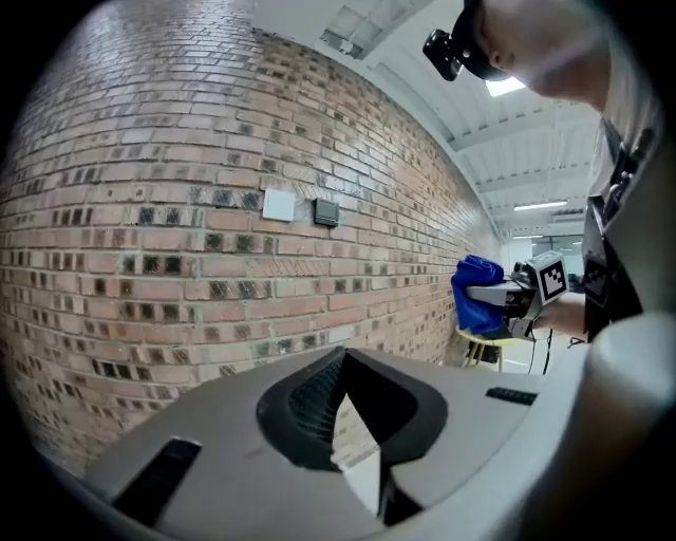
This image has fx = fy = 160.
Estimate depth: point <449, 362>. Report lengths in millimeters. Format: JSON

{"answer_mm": 1413}

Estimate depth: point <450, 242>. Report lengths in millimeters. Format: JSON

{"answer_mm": 1204}

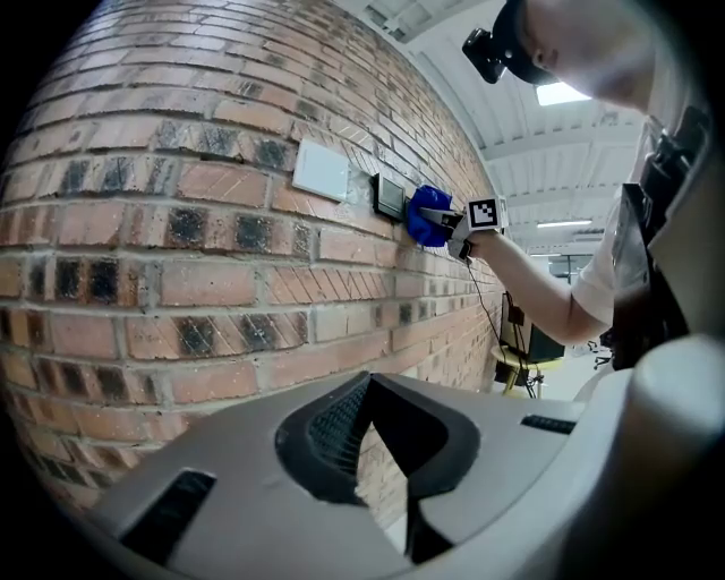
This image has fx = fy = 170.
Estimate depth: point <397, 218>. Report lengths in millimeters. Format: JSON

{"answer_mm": 354}

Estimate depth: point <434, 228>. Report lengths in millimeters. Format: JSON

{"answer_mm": 373}

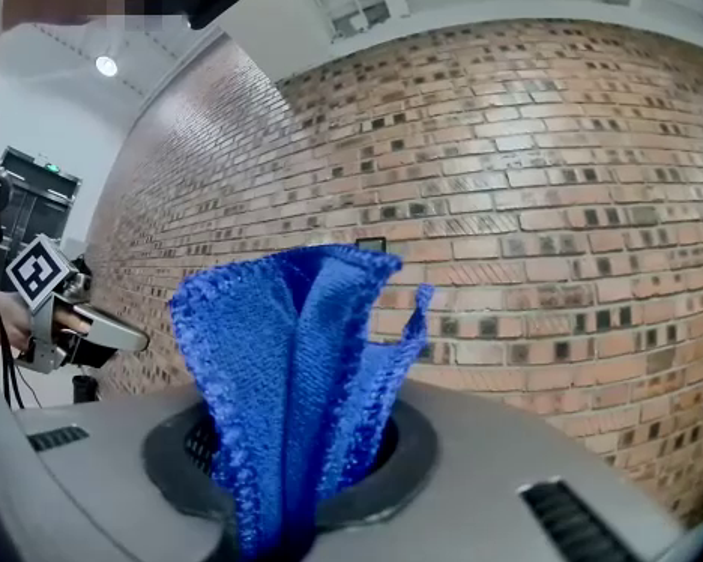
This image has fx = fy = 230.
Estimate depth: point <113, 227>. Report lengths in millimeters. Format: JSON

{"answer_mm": 1849}

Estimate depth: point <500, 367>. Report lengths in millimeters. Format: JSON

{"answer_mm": 522}

